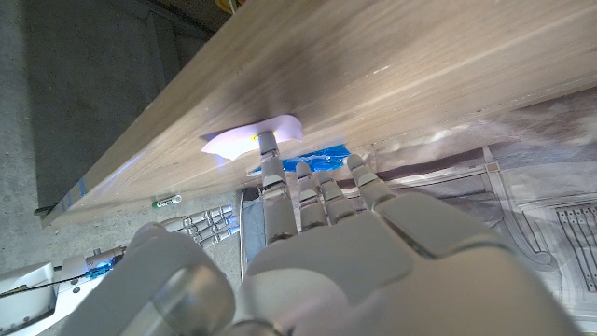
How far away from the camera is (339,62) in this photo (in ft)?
0.31

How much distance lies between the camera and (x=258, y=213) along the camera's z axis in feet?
3.77

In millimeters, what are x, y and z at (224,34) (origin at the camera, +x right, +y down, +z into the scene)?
(-29, -52, 85)

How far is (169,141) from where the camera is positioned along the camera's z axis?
143 millimetres

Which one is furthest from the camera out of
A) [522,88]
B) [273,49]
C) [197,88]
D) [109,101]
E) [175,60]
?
[175,60]

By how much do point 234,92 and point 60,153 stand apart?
102.2cm

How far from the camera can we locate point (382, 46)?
0.296 ft

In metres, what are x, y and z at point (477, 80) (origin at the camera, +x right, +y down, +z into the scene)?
(0.158, -0.073, 0.180)

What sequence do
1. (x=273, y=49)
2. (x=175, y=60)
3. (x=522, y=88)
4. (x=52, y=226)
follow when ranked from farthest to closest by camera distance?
1. (x=175, y=60)
2. (x=52, y=226)
3. (x=522, y=88)
4. (x=273, y=49)

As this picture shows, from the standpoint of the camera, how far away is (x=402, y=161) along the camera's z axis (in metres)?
0.71

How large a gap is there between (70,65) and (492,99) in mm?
1271

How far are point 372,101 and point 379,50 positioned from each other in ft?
0.26

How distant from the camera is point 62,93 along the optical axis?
766 millimetres

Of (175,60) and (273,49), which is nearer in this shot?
(273,49)

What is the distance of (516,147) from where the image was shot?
566 millimetres

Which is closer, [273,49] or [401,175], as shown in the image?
[273,49]

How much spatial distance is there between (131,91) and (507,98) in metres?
1.25

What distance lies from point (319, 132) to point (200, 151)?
122 mm

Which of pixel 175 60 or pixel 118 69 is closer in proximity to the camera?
pixel 118 69

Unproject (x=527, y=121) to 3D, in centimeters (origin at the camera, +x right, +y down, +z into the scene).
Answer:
(60.1, -12.0, 53.8)

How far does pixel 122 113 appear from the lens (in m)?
0.90

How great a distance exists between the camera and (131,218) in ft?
2.92

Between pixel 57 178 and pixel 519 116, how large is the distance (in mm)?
1426
